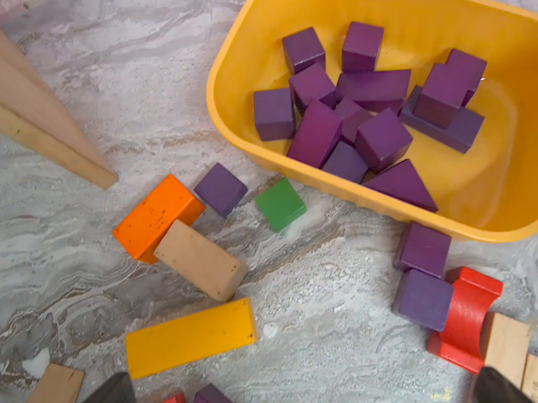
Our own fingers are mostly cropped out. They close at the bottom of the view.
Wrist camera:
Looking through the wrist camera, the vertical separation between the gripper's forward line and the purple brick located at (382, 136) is 0.9 cm up.
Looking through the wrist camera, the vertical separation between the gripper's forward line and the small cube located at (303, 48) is 5.6 cm up.
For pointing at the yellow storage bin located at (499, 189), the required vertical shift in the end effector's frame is down.
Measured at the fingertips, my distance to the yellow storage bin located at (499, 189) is 23.7 cm.
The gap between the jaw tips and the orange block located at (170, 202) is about 19.8 cm.
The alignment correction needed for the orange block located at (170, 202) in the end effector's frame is 10.1 cm left and 3.8 cm down.
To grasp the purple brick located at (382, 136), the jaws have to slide right.
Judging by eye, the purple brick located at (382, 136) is 24.5 cm from the camera.
